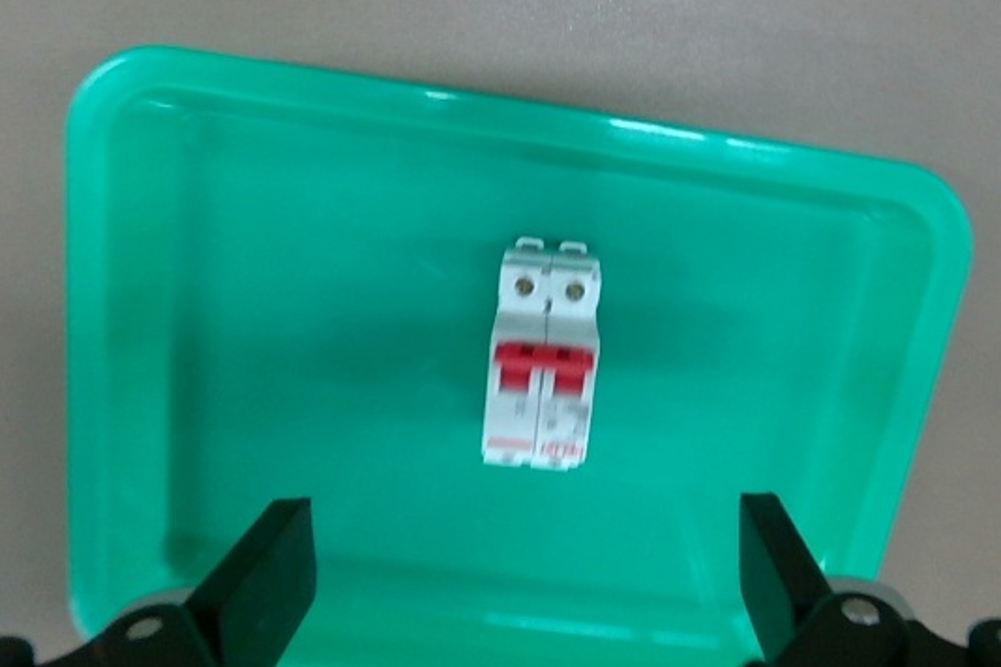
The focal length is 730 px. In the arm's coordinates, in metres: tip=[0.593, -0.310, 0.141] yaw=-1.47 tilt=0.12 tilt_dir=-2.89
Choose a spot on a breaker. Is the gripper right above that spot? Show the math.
Breaker: at (544, 355)
Where the gripper would land: (534, 378)
Gap right in the image: about 0.004 m
Gap up in the image: about 0.008 m
Image right, in the arm's axes = (cos(yaw), sin(yaw)) = (cos(-1.47), sin(-1.47)) = (0.101, -0.995)
Image up, in the arm's axes = (-sin(yaw), cos(yaw)) = (0.995, 0.101)
Move = gap right * image right + gap up * image up = 0.004 * (0.101, -0.995) + 0.008 * (0.995, 0.101) = (0.008, -0.003) m
Target = tip + move = (0.593, -0.310) + (0.008, -0.003) = (0.601, -0.313) m
Length of the move = sqrt(0.008^2 + (-0.003)^2) = 0.009 m
Lined up (within 0.02 m)? 0.009 < 0.02, so yes
